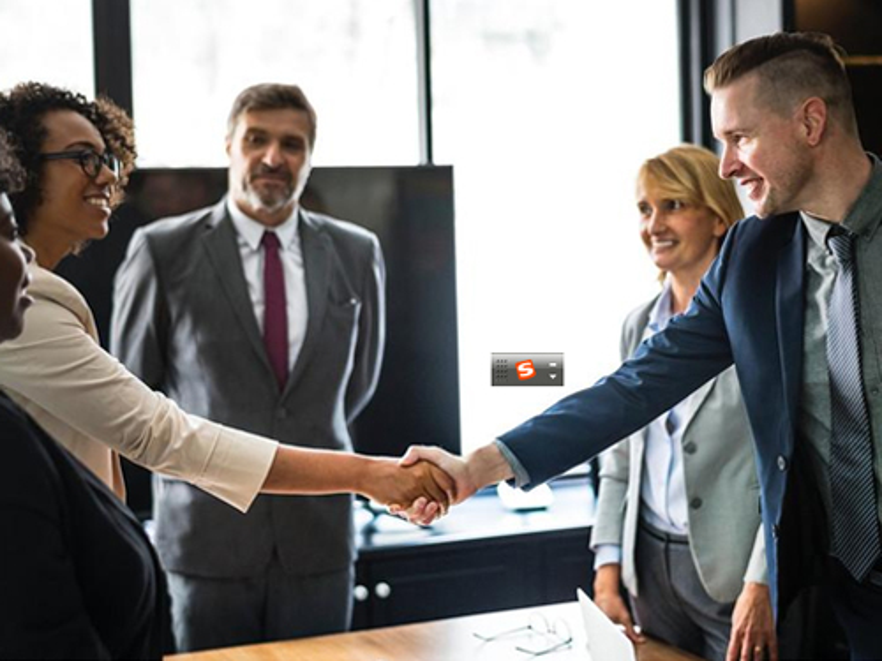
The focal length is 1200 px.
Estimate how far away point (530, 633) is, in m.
2.428
